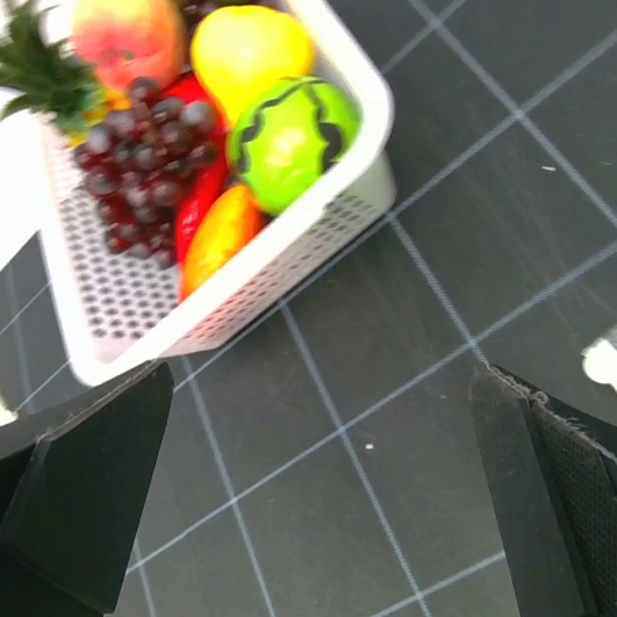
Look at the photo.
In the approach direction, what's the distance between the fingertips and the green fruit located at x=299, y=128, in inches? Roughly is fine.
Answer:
7 in
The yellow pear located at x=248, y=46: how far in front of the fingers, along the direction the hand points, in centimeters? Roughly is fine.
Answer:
24 cm
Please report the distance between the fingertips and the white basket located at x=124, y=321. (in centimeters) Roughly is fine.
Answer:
28 cm
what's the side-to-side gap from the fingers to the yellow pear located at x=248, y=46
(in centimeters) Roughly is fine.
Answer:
4 cm left
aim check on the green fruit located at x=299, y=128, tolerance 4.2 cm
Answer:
Yes
